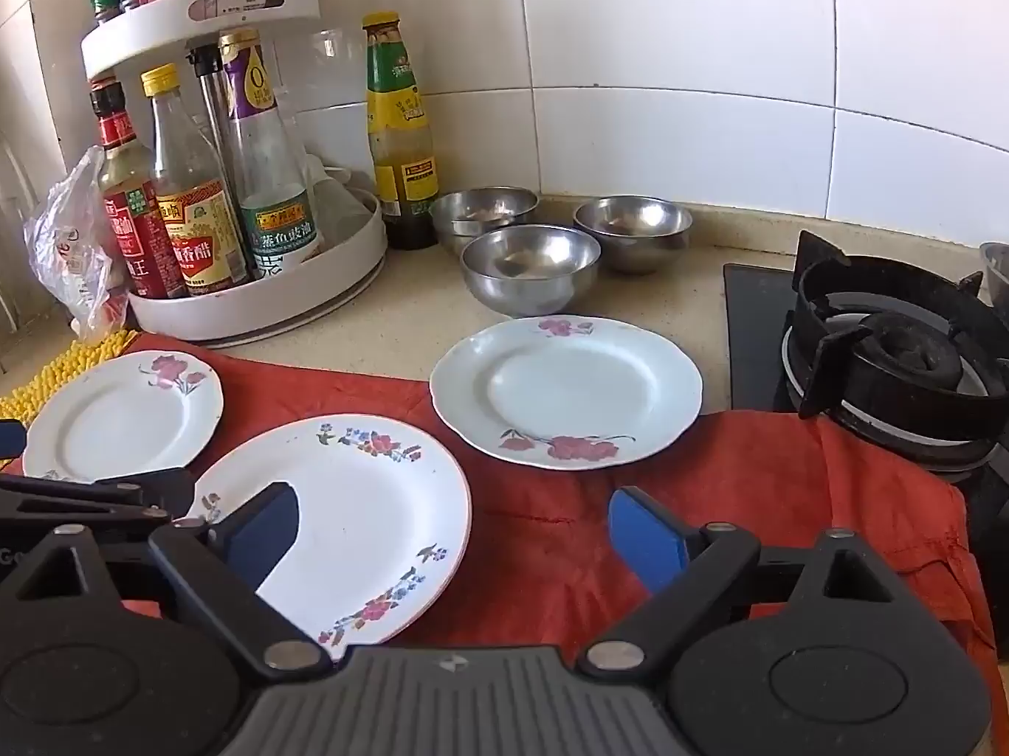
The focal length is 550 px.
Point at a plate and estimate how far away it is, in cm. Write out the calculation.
Position in the image: (565, 393)
Opposite edges: (431, 393), (701, 393)
Size in the image = 701 - 431 = 270 px
Real size ≈ 17.1 cm
Distance = focal length * real size / size in the image = 550 * 17.1 / 270 = 34.8 cm
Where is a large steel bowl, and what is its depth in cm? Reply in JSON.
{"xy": [531, 253], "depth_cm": 47.8}
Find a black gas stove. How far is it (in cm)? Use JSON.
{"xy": [872, 349], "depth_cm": 27.7}
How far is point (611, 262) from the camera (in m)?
0.481
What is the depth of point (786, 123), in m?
0.447
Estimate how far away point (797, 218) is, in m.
0.490
